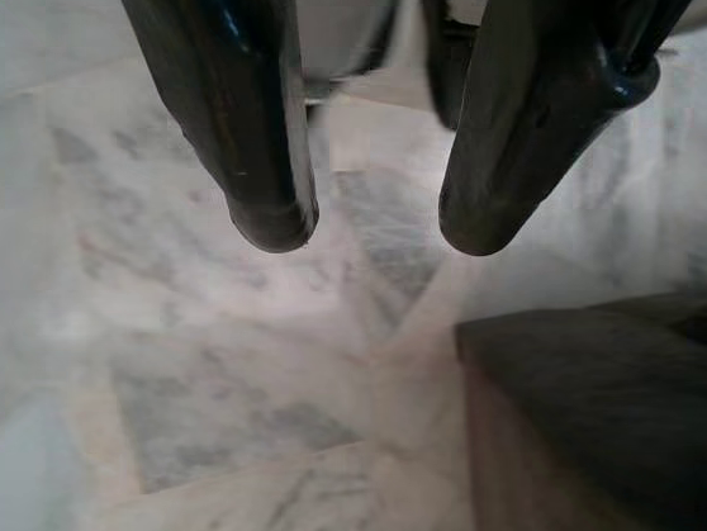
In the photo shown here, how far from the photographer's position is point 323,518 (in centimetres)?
69.4

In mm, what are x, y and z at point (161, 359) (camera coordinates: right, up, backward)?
(-239, -117, -635)

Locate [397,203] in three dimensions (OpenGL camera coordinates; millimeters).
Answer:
(56, 80, -648)

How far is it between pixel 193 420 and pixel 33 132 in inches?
15.42

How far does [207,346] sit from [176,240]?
138 millimetres

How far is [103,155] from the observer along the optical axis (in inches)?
23.69

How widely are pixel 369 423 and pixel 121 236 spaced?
39.9 centimetres

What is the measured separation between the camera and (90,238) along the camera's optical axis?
0.611 meters

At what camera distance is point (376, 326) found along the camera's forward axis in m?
0.667

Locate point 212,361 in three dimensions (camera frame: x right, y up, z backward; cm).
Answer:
(-17.9, -12.2, -64.4)

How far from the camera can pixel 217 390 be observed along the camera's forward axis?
64.8 centimetres

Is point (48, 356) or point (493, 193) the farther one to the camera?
point (48, 356)

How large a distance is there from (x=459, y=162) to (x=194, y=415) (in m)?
0.636

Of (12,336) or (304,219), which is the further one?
(12,336)

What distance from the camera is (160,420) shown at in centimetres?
64.2

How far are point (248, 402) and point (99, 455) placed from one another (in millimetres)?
193

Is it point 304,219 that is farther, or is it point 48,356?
point 48,356

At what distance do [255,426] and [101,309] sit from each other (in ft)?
0.788

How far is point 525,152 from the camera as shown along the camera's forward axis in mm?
68

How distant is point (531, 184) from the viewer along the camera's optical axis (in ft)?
0.237

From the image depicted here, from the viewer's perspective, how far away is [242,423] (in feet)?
2.161
